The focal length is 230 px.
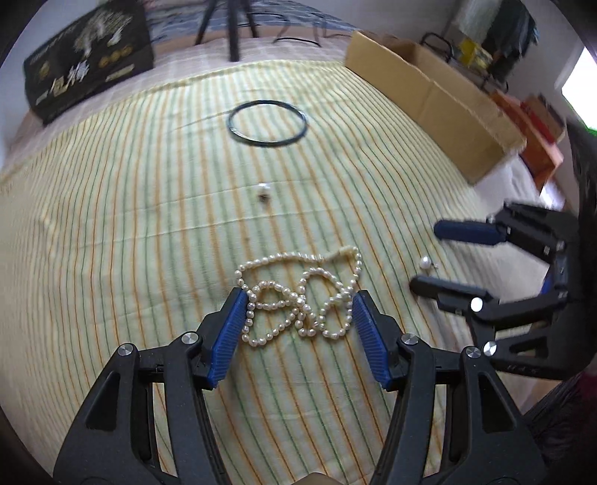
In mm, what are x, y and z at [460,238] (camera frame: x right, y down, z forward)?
(120, 2, 141)

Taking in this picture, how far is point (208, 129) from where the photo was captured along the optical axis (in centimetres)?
16.8

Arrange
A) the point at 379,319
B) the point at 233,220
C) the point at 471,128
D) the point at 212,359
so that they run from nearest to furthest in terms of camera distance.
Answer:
the point at 212,359 → the point at 379,319 → the point at 233,220 → the point at 471,128

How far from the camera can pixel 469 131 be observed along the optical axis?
16.5 cm

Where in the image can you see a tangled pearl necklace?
[299,298]

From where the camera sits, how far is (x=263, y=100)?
19.5 centimetres

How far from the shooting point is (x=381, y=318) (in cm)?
9.0

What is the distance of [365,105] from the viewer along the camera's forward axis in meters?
0.22

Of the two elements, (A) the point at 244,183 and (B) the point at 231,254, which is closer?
(B) the point at 231,254

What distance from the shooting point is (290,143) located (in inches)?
6.70

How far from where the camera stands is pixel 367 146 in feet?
0.61

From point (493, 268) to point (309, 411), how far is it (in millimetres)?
192

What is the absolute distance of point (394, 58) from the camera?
0.19 meters

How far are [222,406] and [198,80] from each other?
0.30 m

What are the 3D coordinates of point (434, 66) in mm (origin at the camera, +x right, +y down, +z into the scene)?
(236, -296, 267)

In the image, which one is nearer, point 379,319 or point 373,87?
point 379,319

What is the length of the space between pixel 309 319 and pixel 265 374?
0.04m

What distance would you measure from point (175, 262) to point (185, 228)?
22 millimetres

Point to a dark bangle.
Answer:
(268, 123)
